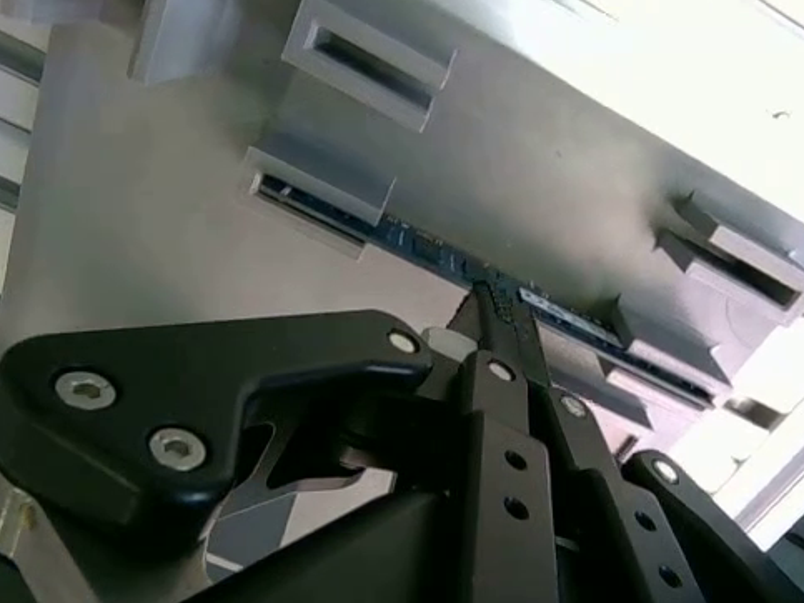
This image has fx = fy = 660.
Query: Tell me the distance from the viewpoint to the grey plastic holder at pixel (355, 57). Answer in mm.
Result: 150
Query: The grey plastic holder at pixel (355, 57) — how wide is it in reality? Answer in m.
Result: 0.015
